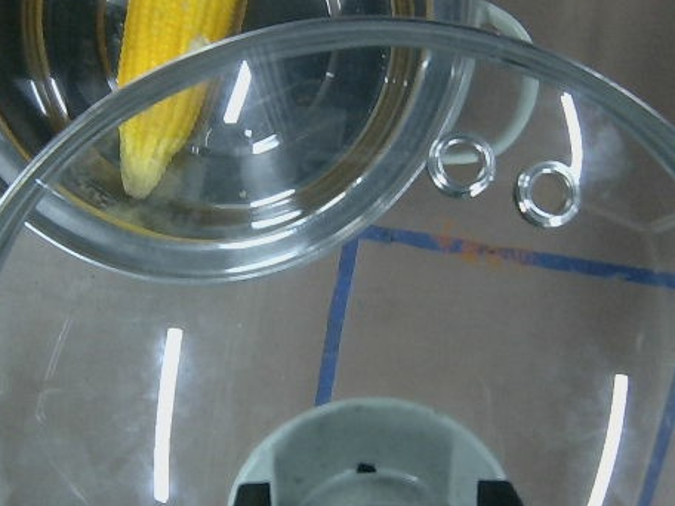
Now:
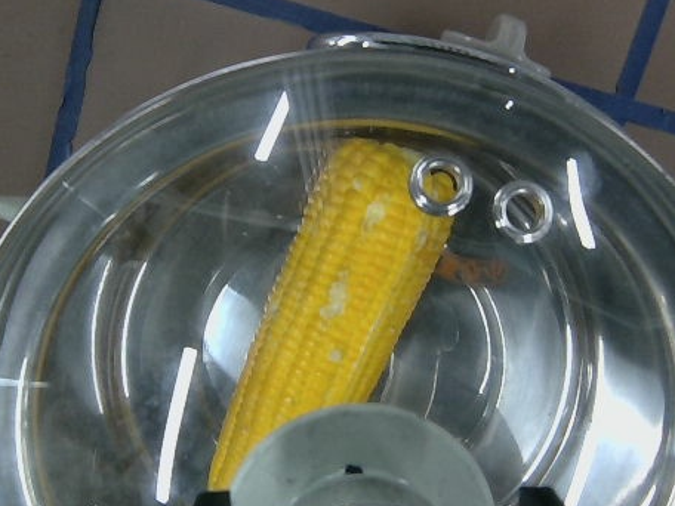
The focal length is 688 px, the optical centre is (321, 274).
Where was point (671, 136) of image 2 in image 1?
out of view
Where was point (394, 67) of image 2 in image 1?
out of view
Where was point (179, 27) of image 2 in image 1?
out of view
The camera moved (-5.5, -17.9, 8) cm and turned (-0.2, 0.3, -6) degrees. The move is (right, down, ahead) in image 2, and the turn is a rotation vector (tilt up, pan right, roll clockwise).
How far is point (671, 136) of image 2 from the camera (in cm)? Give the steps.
In image 1: out of view, so can't triangulate
Estimated depth ≈ 31.8 cm
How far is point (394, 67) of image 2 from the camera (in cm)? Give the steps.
In image 1: out of view, so can't triangulate
Estimated depth ≈ 18.8 cm
